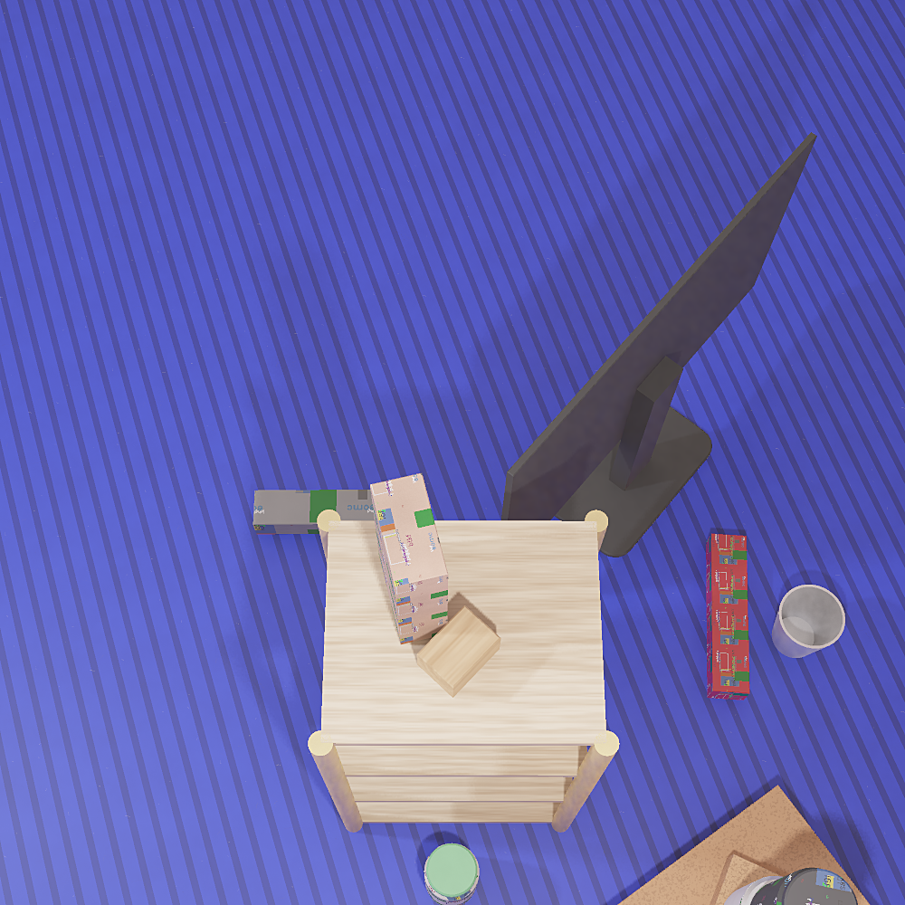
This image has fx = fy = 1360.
Tell me: the block at (x=458, y=651) or the monitor at (x=647, y=392), which is nearer the camera? block
Which one is farther, camera-wise: the box at (x=306, y=509) or the jar at (x=451, y=874)? box
From where this photo was taken, how far away is point (x=620, y=564)? (Unit: metres) Round it. Just the number. 1.7
Kindly provide the distance between the box at (x=306, y=509) and point (x=620, y=564). (Unit: metres) Round it. Just the number. 0.4
